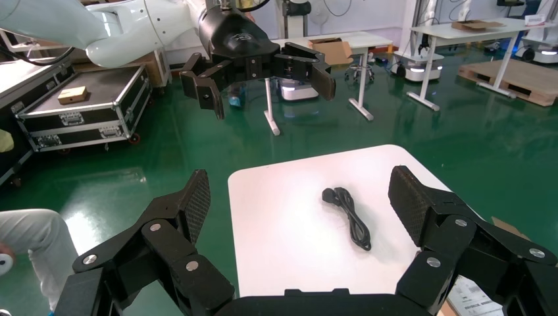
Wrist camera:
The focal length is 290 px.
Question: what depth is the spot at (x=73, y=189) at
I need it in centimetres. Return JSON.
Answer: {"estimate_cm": 197}

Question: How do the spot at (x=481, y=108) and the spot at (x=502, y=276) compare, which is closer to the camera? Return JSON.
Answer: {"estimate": "spot at (x=502, y=276)"}

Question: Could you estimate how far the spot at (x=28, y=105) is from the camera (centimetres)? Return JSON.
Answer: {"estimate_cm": 216}

